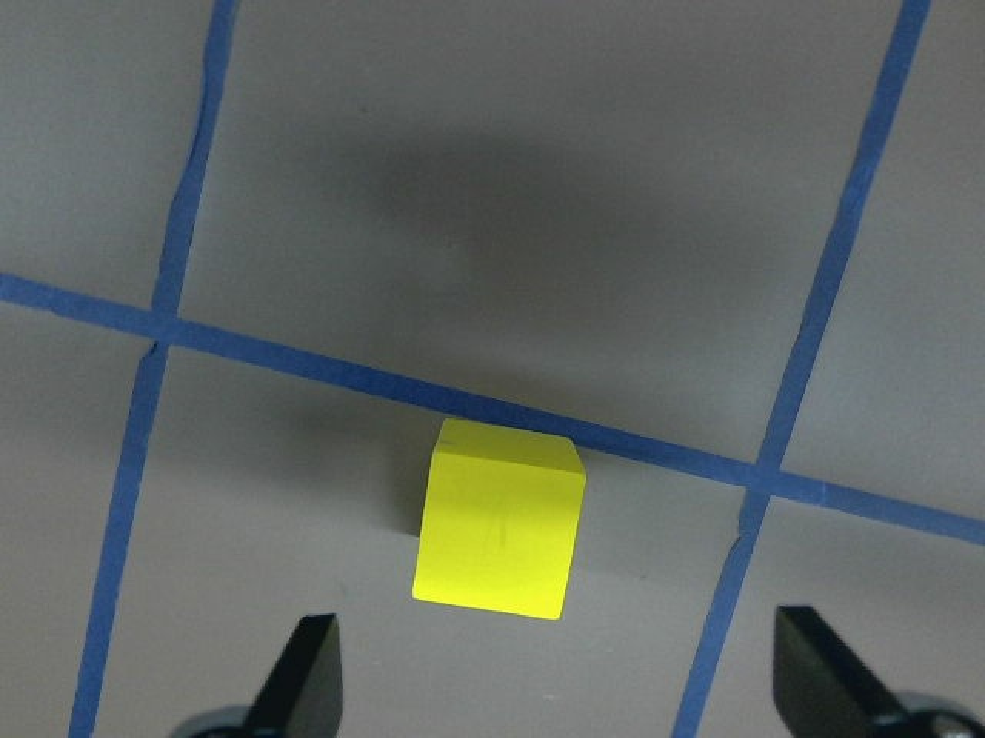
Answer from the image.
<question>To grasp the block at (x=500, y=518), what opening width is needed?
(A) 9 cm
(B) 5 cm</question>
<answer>(B) 5 cm</answer>
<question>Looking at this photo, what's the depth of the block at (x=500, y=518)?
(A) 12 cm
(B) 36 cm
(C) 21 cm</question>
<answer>(C) 21 cm</answer>
